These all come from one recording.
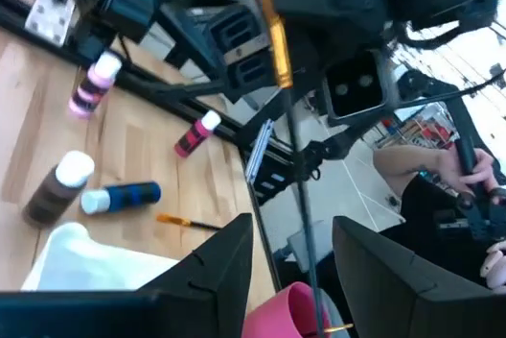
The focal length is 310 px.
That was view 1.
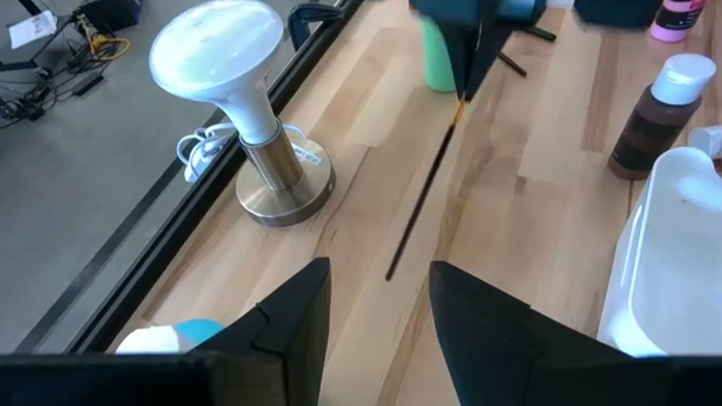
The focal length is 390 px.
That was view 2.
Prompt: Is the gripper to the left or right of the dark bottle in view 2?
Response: Left

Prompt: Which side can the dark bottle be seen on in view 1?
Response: Left

